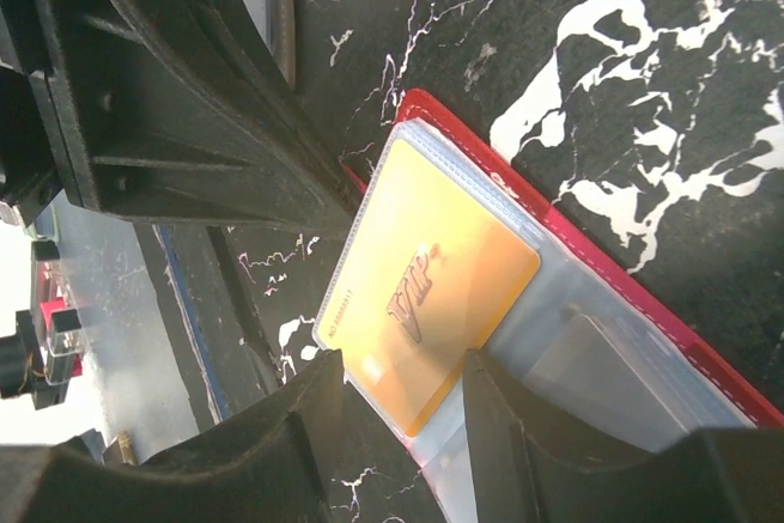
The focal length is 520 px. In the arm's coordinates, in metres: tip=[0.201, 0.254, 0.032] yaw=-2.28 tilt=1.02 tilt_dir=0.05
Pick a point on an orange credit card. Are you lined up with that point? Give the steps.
Orange credit card: pixel (433, 293)
Going straight down, the gripper lands at: (435, 348)
Offset right in the picture ≈ 0.000 m
Offset up in the picture ≈ 0.017 m
Picture right, in the arm's axes = (cos(yaw), sin(yaw)) = (cos(-2.28), sin(-2.28)) = (-0.651, -0.759)
Picture up, in the arm's axes = (-sin(yaw), cos(yaw)) = (0.759, -0.651)
Move = offset right × picture right + offset up × picture up = 0.000 × (-0.651, -0.759) + 0.017 × (0.759, -0.651) = (0.013, -0.011) m
Target = tip + move = (0.201, 0.254) + (0.013, -0.011) = (0.214, 0.243) m
Length of the move = √(0.013² + (-0.011)²) = 0.017 m
Lined up (within 0.02 m)? 0.017 < 0.02, so yes
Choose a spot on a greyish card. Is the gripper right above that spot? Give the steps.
Greyish card: pixel (607, 371)
Going straight down, the gripper lands at: (435, 348)
Offset right in the picture ≈ 0.053 m
Offset up in the picture ≈ 0.006 m, ignoring height (the point only appears below the landing spot because of the viewpoint)
Picture right, in the arm's axes = (cos(yaw), sin(yaw)) = (cos(-2.28), sin(-2.28)) = (-0.651, -0.759)
Picture up, in the arm's axes = (-sin(yaw), cos(yaw)) = (0.759, -0.651)
Move = offset right × picture right + offset up × picture up = 0.053 × (-0.651, -0.759) + 0.006 × (0.759, -0.651) = (-0.030, -0.044) m
Target = tip + move = (0.201, 0.254) + (-0.030, -0.044) = (0.171, 0.210) m
Length of the move = √((-0.030)² + (-0.044)²) = 0.053 m
Lined up (within 0.02 m)? 0.053 ≥ 0.02, so no
